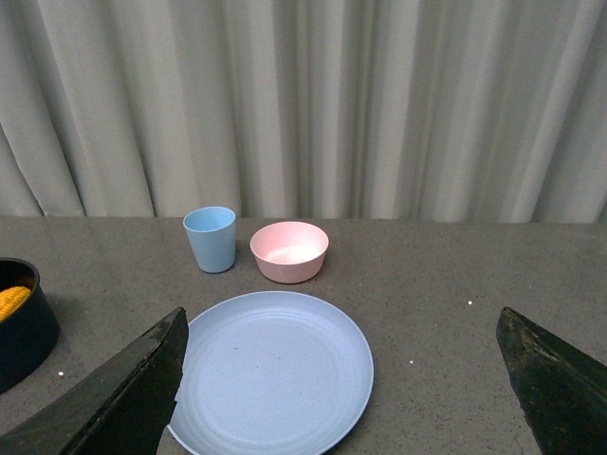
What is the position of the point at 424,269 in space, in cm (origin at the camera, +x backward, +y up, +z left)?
(-58.6, -5.9, -18.7)

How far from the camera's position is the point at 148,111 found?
0.649 m

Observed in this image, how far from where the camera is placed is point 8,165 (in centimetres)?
69.9

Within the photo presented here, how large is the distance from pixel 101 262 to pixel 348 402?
1.532 ft

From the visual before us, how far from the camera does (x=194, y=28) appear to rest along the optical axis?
571mm

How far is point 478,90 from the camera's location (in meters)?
0.606

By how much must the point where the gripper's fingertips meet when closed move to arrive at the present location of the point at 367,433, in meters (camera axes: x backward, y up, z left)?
(-0.258, -0.170, -0.053)

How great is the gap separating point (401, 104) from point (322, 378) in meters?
0.457

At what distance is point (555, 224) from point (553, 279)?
19.6 centimetres

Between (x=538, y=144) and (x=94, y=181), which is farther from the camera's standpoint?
(x=94, y=181)

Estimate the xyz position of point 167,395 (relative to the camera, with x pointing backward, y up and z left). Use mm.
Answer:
(-87, -38, 32)

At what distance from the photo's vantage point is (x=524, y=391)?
0.292 ft

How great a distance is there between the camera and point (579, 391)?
7.4cm

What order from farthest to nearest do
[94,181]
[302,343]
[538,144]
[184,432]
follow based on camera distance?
[94,181]
[538,144]
[302,343]
[184,432]

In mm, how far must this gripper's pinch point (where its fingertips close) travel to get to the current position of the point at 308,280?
470

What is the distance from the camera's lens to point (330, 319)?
0.461 m

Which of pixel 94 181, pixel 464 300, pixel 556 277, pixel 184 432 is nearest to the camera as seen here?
pixel 184 432

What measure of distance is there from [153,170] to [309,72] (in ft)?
1.109

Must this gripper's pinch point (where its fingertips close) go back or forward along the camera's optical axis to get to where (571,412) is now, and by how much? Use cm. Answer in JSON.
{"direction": "back", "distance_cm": 2.5}

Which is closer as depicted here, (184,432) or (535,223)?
(184,432)

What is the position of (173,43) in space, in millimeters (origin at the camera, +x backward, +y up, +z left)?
(-573, 289, 200)

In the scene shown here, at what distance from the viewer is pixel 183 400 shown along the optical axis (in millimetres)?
381

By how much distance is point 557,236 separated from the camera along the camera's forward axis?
0.668 metres

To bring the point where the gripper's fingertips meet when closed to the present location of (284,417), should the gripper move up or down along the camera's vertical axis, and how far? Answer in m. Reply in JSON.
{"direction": "down", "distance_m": 0.159}

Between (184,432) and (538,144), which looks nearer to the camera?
(184,432)

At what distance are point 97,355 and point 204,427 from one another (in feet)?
0.606

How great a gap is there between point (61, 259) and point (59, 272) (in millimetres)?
40
